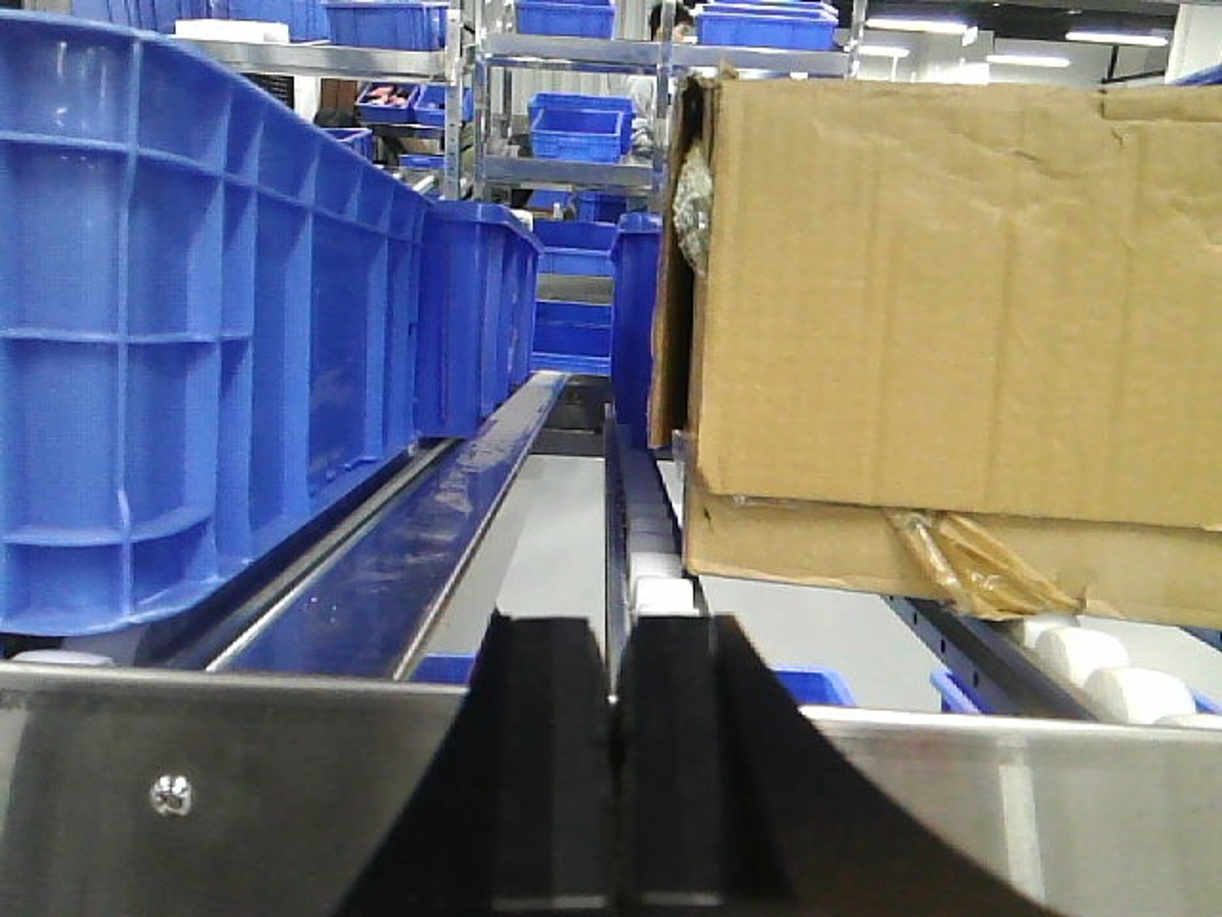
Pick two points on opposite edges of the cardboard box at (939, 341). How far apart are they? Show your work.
Physical size: about 18.8 cm
Edge pixels: (934, 594), (945, 86)
Size in the image = sqrt((945 - 934)^2 + (594 - 86)^2) = 508 px
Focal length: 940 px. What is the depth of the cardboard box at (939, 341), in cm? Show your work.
Distance = focal length * physical size / size in the image = 940 * 18.8 / 508 = 34.8 cm
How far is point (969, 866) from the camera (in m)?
0.07
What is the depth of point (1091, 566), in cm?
36.1
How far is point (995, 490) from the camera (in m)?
0.36
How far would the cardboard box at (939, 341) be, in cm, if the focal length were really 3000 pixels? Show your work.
Distance = focal length * physical size / size in the image = 3000 * 18.8 / 508 = 111.0 cm
